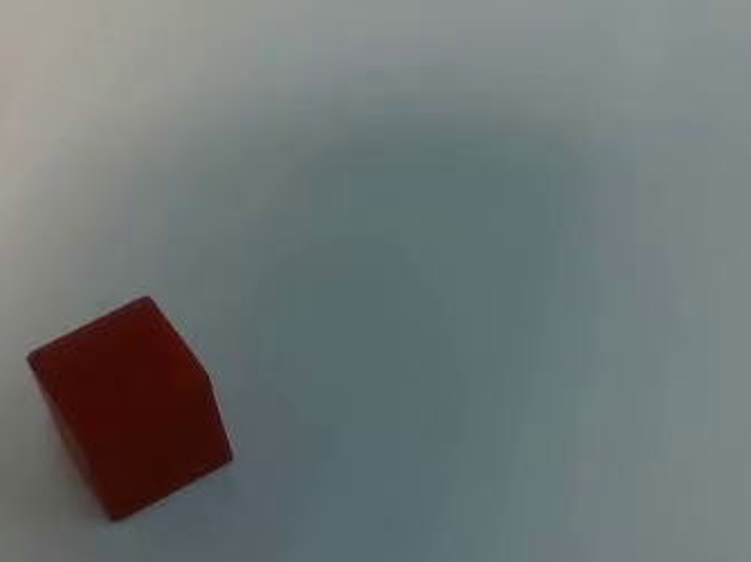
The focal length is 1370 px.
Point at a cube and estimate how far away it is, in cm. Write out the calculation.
Position in the image: (124, 385)
Edges: (92, 321), (175, 488)
Apparent size = √((175 − 92)² + (488 − 321)²) = 186 px
True size ≈ 6.7 cm
Distance = focal length × true size ÷ apparent size = 1370 × 6.7 ÷ 186 = 49.3 cm
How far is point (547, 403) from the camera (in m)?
0.500
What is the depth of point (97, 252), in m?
0.588
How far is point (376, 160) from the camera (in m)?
0.601
